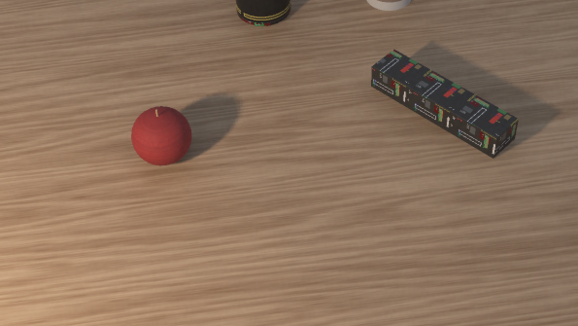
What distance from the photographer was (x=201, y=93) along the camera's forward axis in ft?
4.22

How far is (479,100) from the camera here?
1203 mm

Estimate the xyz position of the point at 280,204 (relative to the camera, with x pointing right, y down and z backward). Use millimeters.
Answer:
(-11, 50, -1149)

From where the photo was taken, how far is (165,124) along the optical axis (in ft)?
3.79

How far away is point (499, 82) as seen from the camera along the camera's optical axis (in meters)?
1.28

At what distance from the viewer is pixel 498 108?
1.19m

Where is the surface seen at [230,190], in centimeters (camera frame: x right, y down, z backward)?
(-7.1, 3.3, -116.8)

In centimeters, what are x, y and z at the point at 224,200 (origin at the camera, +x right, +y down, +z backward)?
(-7.8, 4.6, -115.6)

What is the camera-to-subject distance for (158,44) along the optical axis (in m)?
1.36

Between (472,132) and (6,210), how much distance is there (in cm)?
58.1

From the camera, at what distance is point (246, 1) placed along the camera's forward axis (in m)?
1.34

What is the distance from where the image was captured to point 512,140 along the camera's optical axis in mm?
1202

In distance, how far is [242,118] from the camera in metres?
1.25
